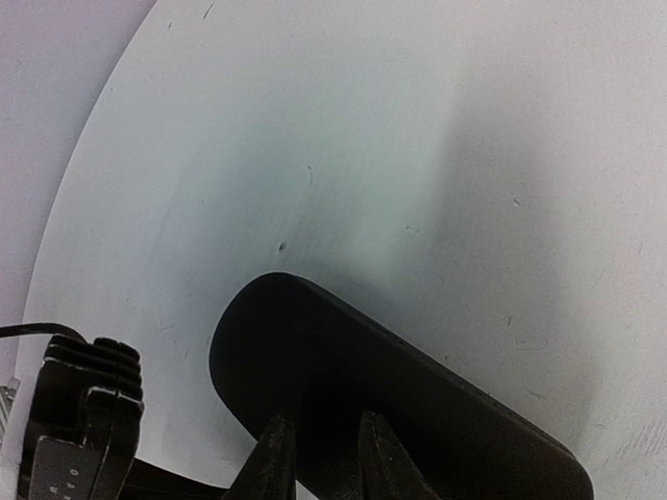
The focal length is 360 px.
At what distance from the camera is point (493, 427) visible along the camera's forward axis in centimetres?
8.7

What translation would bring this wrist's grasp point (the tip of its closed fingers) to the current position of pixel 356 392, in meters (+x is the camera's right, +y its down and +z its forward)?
(0.009, -0.007, 0.013)

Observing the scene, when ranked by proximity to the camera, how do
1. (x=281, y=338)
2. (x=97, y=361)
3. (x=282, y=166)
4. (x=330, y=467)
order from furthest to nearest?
1. (x=282, y=166)
2. (x=281, y=338)
3. (x=330, y=467)
4. (x=97, y=361)

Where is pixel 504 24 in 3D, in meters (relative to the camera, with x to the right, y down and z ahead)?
(0.094, -0.119, 0.147)

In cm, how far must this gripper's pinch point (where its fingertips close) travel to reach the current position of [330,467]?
2.2

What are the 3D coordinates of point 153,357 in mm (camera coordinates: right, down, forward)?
(-109, 67, 202)

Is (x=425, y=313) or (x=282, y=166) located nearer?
(x=425, y=313)

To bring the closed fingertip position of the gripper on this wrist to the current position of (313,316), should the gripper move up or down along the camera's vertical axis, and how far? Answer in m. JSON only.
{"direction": "up", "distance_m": 0.029}

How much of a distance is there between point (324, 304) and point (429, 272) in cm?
4.8

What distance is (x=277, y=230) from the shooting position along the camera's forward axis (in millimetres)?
179

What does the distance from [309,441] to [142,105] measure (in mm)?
306

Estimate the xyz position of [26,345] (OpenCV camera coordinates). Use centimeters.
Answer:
(-34.9, 11.0, 30.6)

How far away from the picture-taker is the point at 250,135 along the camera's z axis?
0.203m

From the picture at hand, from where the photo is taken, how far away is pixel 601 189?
115mm

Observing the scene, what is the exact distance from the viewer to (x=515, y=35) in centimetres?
14.3

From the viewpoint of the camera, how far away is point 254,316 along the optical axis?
0.434ft

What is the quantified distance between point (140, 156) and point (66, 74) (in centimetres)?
21.0

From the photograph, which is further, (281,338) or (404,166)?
(404,166)

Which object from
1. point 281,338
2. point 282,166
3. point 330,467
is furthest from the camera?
point 282,166

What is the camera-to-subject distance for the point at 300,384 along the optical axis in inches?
4.58

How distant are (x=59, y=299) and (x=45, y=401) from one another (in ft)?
1.017

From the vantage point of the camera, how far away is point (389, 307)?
0.146 metres

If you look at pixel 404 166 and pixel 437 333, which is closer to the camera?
pixel 437 333

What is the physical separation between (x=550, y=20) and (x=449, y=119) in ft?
0.287

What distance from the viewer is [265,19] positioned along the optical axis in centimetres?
22.9

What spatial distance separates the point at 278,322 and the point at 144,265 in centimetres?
14.4

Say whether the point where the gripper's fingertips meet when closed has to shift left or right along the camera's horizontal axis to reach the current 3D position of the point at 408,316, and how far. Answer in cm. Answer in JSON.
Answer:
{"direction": "right", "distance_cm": 3.3}
